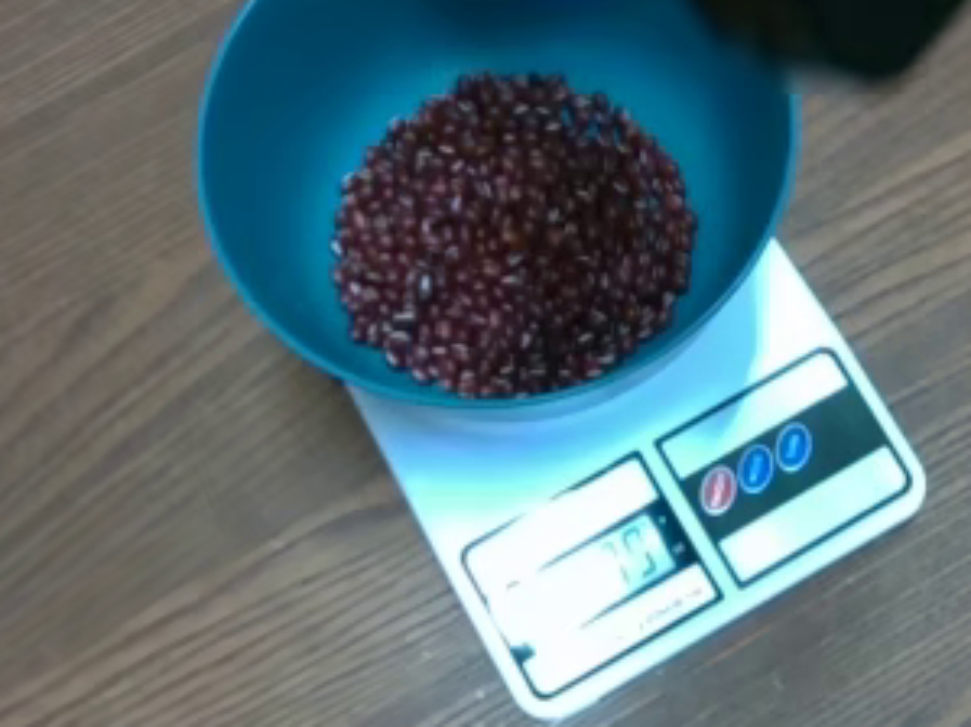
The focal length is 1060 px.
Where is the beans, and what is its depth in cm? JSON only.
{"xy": [511, 238], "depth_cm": 33.4}
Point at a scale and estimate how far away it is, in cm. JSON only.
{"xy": [680, 520], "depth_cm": 34.2}
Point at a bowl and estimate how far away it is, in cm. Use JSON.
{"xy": [277, 111], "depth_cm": 32.0}
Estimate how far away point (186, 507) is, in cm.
37.0
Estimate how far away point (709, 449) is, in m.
0.35
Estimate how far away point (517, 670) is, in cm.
33.4
